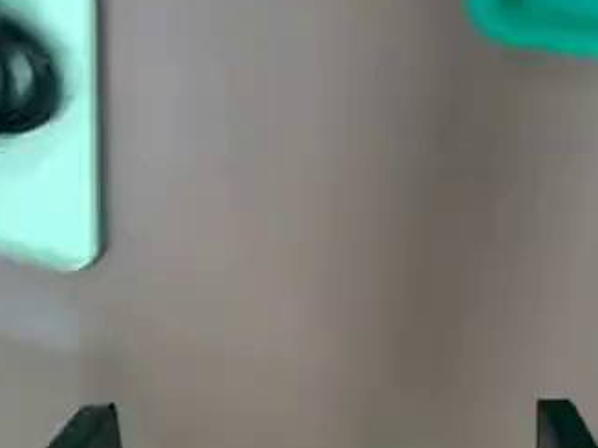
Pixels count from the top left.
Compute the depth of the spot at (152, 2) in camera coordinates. Around 61.6 centimeters.
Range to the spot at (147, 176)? Around 69.8 centimeters.
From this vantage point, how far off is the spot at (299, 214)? Around 65.4 centimeters.
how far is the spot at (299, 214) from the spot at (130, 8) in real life Around 23.6 centimeters.
